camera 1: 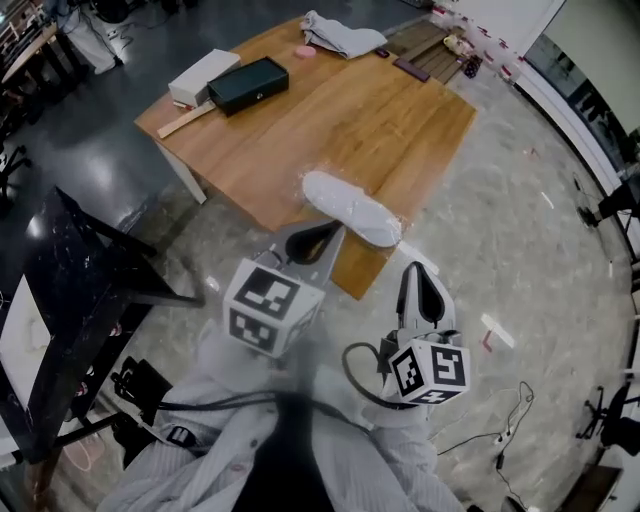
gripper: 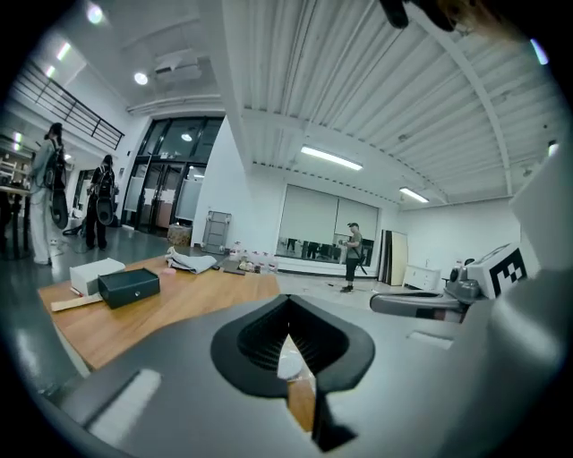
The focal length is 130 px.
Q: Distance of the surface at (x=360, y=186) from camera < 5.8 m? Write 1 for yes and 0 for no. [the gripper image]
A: 1
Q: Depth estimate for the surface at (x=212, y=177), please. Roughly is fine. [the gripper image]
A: 3.3 m
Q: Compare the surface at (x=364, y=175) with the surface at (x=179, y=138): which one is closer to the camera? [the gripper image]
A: the surface at (x=364, y=175)
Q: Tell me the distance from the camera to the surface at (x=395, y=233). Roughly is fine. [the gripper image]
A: 3.8 m
